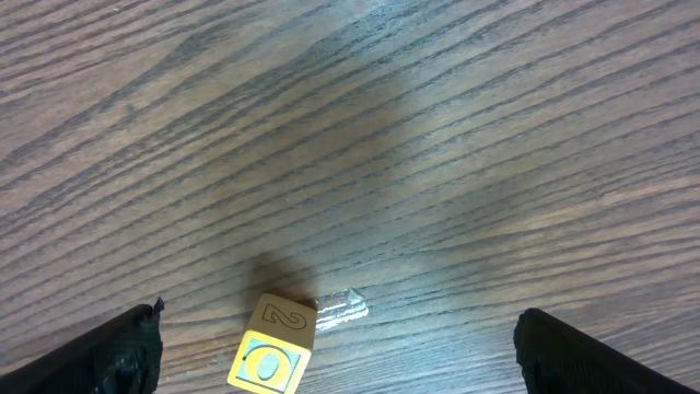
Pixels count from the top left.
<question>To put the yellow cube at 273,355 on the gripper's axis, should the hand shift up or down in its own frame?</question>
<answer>Down.</answer>
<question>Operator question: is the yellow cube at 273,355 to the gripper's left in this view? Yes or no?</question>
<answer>Yes.</answer>
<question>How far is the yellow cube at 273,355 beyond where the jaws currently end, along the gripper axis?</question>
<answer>3.7 cm.</answer>
